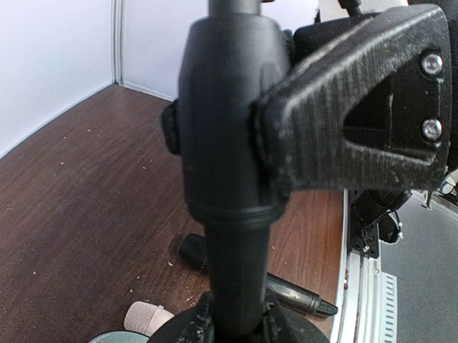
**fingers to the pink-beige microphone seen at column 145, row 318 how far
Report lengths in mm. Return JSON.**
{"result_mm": 180}

